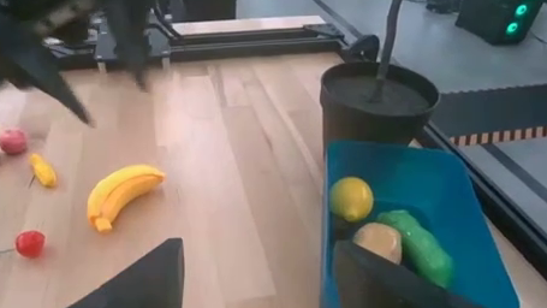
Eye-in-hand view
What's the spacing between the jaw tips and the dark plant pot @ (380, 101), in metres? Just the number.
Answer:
0.363
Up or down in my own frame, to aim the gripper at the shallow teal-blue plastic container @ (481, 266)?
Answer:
down
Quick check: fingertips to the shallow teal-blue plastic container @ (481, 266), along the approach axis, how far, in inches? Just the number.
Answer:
6.6
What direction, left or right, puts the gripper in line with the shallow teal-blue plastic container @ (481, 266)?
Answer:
right
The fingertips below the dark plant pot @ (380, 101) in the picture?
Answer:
yes
